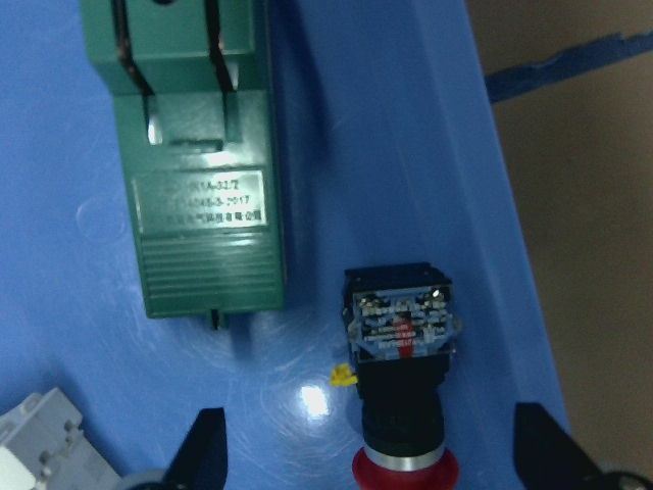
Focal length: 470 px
**Scanning the image from left to right, would you reach the green module before or after the gripper?**
before

**Where should a robot be, left or right of the green module, to pull it away from the side edge of the picture it's nearest?**
right

